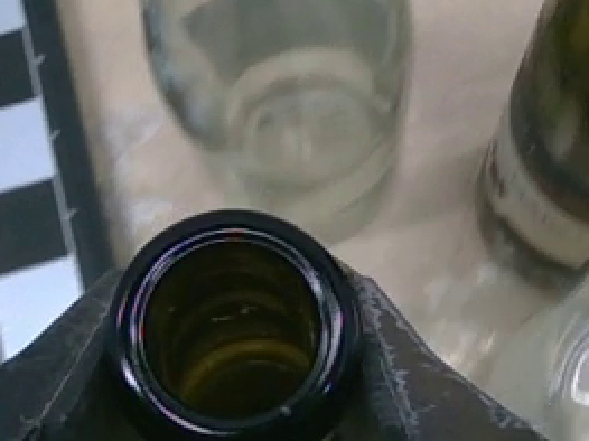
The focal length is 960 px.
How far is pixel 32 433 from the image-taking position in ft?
0.282

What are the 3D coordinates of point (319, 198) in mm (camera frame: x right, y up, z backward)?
(9, 8, -338)

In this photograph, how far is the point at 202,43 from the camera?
240mm

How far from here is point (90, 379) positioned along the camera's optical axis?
10.3cm

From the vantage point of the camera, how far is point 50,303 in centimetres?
39.0

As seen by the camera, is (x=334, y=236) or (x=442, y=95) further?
(x=442, y=95)

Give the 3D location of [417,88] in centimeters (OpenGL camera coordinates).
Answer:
(5.4, 5.9, -42.1)

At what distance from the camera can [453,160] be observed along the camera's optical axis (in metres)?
0.413

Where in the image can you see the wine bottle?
[234,323]

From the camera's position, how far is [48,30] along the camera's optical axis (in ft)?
1.371

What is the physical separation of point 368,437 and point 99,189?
1.087ft

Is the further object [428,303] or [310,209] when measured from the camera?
[428,303]

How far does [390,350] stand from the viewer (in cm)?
11.0

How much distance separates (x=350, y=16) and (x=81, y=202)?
0.638ft

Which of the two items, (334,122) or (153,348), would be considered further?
(334,122)

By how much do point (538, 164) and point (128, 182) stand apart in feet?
0.668

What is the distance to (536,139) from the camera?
0.263 m

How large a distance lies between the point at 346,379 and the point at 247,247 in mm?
24
